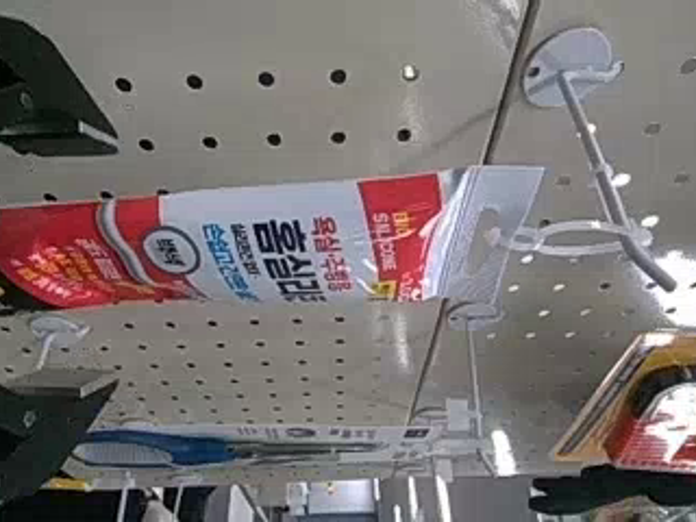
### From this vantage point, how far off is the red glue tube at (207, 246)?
11.8cm.

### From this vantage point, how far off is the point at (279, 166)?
22.1cm.

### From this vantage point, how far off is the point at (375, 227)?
11.9cm.

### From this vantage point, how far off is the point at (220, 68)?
18.3cm.

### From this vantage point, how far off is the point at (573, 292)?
31.1cm.

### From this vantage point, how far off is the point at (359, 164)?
22.3cm.

